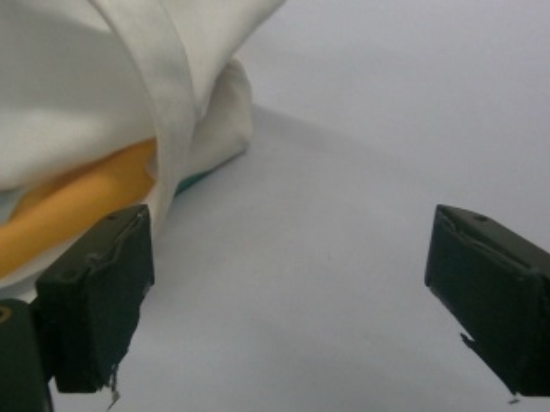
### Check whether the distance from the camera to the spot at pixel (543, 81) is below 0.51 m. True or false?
True.

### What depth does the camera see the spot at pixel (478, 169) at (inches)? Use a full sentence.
The camera sees the spot at pixel (478, 169) at a depth of 8.3 in.

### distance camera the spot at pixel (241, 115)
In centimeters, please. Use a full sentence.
The spot at pixel (241, 115) appears at a camera distance of 19.7 cm.

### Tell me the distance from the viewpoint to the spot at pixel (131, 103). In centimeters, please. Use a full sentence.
The estimated depth of the spot at pixel (131, 103) from the camera is 14.5 cm.

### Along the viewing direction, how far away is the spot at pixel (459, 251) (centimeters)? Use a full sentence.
The distance between the lens and the spot at pixel (459, 251) is 8.6 cm.

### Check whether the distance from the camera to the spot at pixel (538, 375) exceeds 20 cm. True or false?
False.

